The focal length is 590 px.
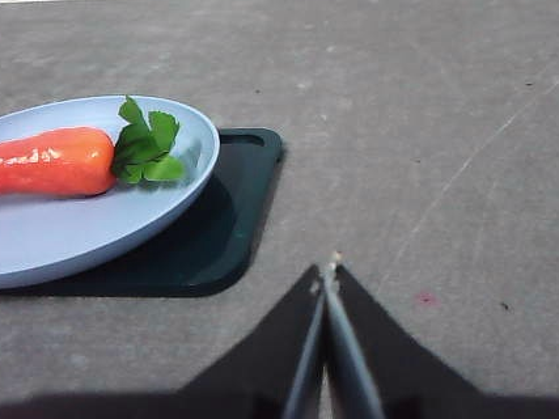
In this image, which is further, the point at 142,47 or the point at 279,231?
the point at 142,47

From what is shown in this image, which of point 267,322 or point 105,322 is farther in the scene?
point 105,322

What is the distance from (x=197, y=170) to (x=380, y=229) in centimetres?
11.9

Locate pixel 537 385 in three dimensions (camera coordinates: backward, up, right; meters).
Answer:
(-0.246, -0.073, 0.108)

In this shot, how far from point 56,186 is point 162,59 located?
0.861ft

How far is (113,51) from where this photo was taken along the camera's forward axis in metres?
0.62

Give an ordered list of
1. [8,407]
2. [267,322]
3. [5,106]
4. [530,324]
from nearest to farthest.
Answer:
[8,407]
[267,322]
[530,324]
[5,106]

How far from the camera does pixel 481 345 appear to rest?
26.6cm

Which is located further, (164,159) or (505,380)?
(164,159)

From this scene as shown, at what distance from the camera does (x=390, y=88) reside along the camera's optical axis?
483 mm

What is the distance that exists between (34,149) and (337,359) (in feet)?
0.98

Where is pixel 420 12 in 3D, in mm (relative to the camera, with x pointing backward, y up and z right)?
(-629, 218, 156)

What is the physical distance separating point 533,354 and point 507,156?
0.16 meters

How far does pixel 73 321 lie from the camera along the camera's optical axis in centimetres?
31.1

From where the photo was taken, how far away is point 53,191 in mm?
365

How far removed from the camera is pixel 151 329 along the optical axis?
0.30m

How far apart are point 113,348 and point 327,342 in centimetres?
20.2

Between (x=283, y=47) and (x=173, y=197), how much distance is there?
0.27m

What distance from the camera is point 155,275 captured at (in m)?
0.32

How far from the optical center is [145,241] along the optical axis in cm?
34.7

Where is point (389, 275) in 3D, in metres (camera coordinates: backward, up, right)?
(-0.308, -0.035, 0.057)

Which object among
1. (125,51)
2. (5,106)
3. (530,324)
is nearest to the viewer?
(530,324)

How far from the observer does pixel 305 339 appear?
95 mm
